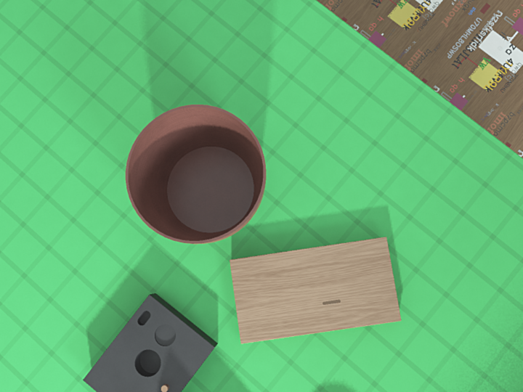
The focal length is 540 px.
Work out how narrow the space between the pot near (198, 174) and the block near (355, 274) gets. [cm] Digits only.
3.4
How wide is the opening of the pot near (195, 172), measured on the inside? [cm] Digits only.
16.1
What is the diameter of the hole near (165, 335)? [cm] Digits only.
2.8
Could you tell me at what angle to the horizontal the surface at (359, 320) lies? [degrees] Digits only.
0
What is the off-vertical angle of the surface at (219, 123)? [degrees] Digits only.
6
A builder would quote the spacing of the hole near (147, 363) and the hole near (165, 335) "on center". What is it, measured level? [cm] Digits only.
4.2
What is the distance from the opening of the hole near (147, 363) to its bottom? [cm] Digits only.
2.6
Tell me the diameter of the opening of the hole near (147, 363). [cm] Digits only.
3.5
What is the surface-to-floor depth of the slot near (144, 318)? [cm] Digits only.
1.4
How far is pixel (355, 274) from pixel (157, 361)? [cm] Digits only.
29.2
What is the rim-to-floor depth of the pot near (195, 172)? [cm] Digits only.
12.9
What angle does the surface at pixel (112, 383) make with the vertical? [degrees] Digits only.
90
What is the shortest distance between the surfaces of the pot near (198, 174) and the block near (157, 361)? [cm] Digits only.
9.0
